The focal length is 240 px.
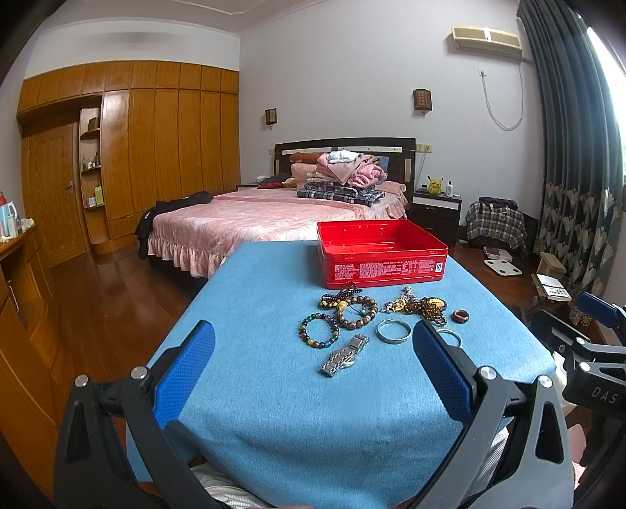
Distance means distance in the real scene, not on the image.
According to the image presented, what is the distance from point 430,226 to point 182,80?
367.1 centimetres

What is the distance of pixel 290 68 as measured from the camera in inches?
101.60

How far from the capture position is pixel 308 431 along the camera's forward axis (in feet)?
0.583

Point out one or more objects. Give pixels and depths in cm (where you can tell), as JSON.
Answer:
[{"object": "red tin box", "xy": [381, 252]}, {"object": "brown bead bracelet", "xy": [357, 311]}, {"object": "steel watch", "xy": [344, 354], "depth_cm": 26.2}, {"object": "multicolour bead bracelet", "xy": [319, 333]}, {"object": "silver bangle", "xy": [393, 331]}, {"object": "bed", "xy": [266, 219]}]

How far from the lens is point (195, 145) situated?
288.3 cm

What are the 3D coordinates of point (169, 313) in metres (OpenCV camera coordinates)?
(-0.879, 0.338, 1.244)

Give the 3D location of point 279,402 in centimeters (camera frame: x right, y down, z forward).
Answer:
(-3.5, 14.5, 20.9)

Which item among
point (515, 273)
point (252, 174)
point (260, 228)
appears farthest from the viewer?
point (252, 174)

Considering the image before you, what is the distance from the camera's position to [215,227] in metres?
1.069

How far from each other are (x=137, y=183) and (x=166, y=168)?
0.474 m

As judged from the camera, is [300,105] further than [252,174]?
No

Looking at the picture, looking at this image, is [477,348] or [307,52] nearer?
[477,348]

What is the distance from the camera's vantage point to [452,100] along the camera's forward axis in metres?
1.780

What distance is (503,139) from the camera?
5.358 feet

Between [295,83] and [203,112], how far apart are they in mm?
1404

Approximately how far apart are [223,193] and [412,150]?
2816mm

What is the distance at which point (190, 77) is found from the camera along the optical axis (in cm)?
238.9

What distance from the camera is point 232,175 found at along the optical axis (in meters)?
3.588
